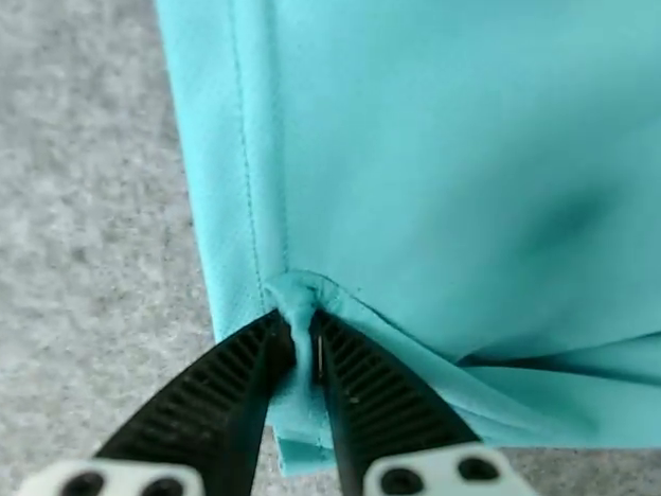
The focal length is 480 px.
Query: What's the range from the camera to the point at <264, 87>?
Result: 9.4 cm
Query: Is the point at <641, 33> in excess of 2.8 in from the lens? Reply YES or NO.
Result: YES
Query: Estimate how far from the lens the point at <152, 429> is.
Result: 8.5 cm
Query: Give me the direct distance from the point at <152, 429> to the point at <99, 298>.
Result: 4.7 cm
